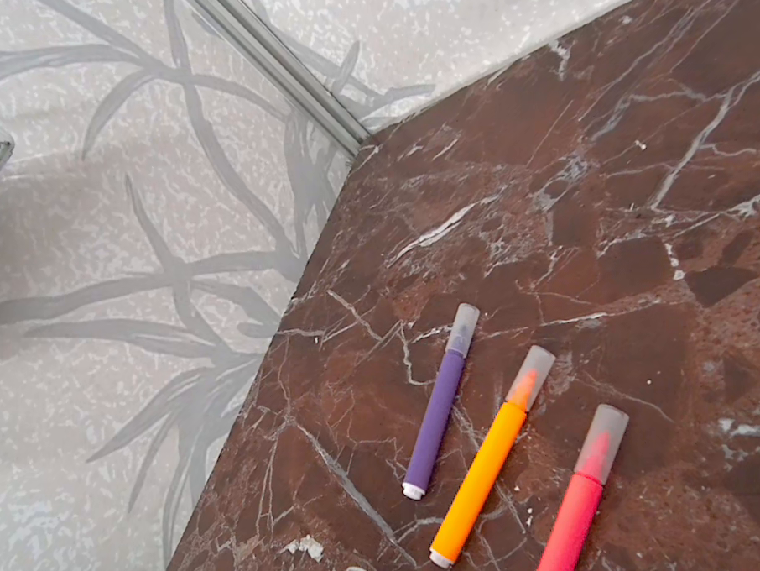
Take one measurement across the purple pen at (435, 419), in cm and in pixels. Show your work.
True span ≈ 13.7 cm
Edges: (411, 498), (471, 305)
Span in the image = sqrt((471 - 411)^2 + (498 - 305)^2) = 202 px
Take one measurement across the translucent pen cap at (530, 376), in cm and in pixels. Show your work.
True span ≈ 3.6 cm
Edges: (517, 404), (544, 349)
Span in the image = sqrt((544 - 517)^2 + (404 - 349)^2) = 61 px
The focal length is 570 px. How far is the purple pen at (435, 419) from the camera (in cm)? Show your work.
Depth = focal length * true span / span in the image = 570 * 13.7 / 202 = 38.7 cm
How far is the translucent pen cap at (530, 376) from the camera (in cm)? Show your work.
Depth = focal length * true span / span in the image = 570 * 3.6 / 61 = 33.6 cm
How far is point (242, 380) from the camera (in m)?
0.720
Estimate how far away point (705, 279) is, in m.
0.298
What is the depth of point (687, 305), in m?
0.299
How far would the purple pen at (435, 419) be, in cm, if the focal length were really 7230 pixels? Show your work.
Depth = focal length * true span / span in the image = 7230 * 13.7 / 202 = 490.4 cm
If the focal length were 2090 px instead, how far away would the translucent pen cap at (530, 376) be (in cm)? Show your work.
Depth = focal length * true span / span in the image = 2090 * 3.6 / 61 = 123.3 cm
